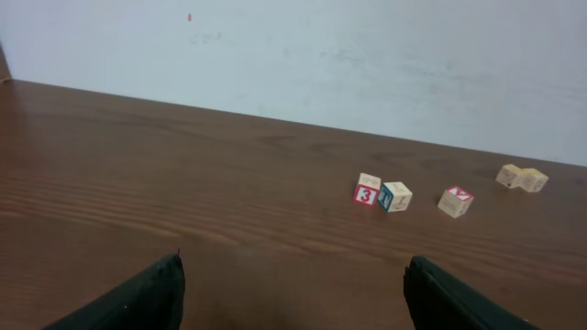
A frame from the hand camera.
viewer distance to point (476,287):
0.316 m.
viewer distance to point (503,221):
0.428 m.
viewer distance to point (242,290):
0.271 m.
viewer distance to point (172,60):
0.555 m.
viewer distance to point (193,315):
0.244 m.
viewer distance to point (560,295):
0.325 m.
